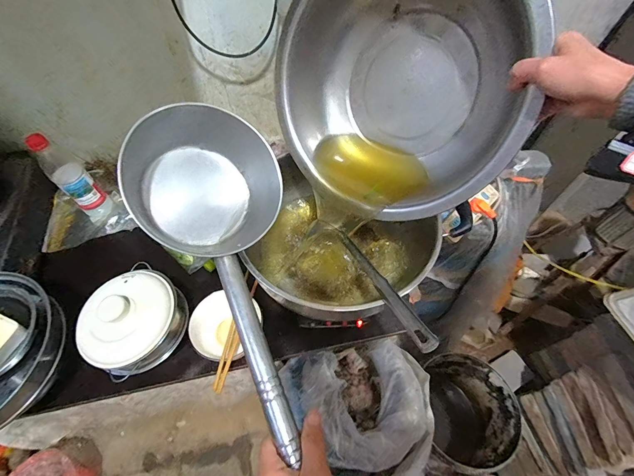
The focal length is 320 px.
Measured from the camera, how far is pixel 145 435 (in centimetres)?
115.7

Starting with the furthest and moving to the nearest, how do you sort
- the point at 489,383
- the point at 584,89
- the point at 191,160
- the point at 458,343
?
the point at 458,343, the point at 489,383, the point at 191,160, the point at 584,89

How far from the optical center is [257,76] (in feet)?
2.555

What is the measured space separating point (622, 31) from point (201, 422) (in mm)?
1804

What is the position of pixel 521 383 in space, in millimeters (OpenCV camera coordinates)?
(804, 573, 1264)

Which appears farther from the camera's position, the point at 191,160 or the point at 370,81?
the point at 370,81

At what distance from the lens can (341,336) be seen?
2.122 feet

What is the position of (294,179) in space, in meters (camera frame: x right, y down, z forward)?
(-0.048, -0.126, 0.685)

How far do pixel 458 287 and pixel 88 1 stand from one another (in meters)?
1.111

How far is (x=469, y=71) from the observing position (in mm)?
454

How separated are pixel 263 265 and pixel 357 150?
268 millimetres

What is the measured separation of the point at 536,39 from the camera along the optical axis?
33.6 cm

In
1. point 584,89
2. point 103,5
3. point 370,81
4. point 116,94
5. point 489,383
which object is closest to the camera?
point 584,89

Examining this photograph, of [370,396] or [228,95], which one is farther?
[228,95]

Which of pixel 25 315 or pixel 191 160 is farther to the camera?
pixel 25 315

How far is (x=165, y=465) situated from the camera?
1136 millimetres

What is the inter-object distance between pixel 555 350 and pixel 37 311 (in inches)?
58.97

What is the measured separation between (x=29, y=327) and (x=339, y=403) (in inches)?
22.29

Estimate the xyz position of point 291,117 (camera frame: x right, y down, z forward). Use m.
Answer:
(-0.041, -0.199, 0.528)

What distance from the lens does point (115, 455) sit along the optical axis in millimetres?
1125

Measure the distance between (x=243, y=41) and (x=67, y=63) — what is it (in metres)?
0.381

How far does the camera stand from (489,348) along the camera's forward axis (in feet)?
4.318

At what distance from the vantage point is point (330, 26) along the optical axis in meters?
0.471
